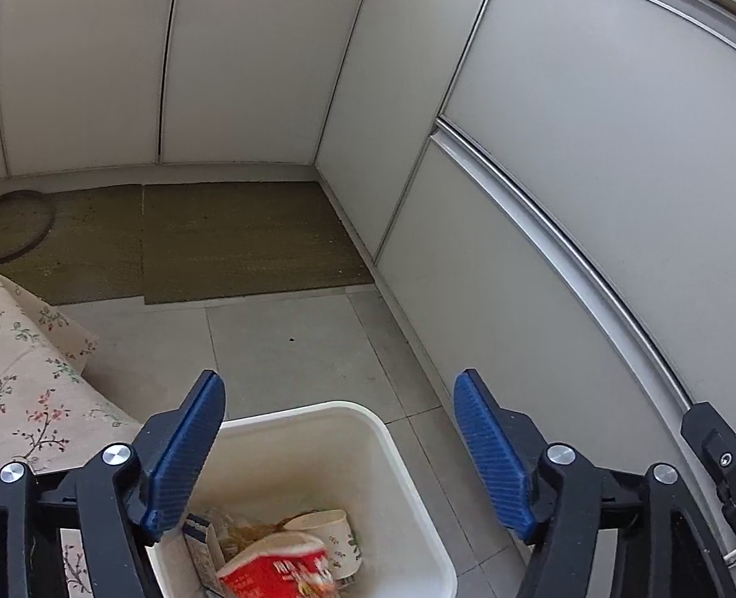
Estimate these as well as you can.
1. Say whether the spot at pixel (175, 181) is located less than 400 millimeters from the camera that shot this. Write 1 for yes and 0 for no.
0
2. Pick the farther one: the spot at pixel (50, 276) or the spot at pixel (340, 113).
spot at pixel (340, 113)
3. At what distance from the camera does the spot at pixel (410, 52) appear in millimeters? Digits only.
592
